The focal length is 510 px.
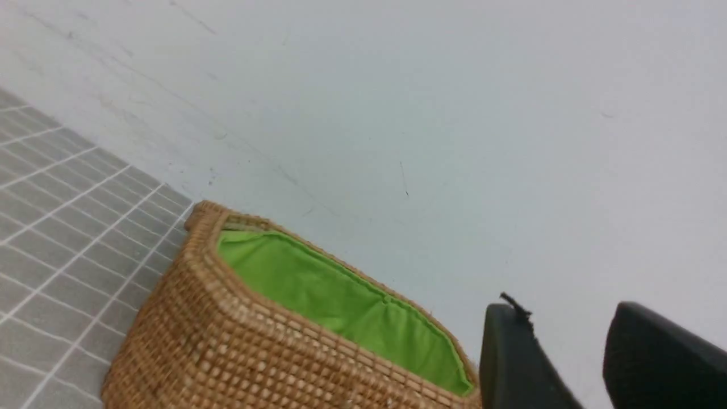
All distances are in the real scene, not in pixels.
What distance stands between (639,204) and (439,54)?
1.081 ft

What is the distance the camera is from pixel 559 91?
64.6 centimetres

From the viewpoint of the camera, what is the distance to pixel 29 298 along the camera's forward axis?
390 millimetres

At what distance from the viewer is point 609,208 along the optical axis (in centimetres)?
68.4

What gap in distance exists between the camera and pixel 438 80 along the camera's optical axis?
2.136 feet

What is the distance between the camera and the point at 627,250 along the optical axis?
69.8 cm

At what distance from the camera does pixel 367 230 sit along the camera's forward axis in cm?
71.1

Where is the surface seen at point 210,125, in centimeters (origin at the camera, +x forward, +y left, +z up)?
(68.7, 20.8, 11.4)

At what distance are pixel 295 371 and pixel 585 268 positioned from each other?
1.683ft

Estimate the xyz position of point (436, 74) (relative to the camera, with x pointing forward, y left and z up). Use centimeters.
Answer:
(64.9, -8.8, 17.3)

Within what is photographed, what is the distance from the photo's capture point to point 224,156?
697mm

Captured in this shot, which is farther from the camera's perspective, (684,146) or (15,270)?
(684,146)

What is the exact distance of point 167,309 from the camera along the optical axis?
0.34 meters

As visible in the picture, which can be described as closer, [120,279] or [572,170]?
[120,279]

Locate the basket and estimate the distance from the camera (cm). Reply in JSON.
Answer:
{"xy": [238, 347], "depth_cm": 31.7}

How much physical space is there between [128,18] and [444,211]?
1.572 feet

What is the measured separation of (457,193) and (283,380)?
1.376 ft
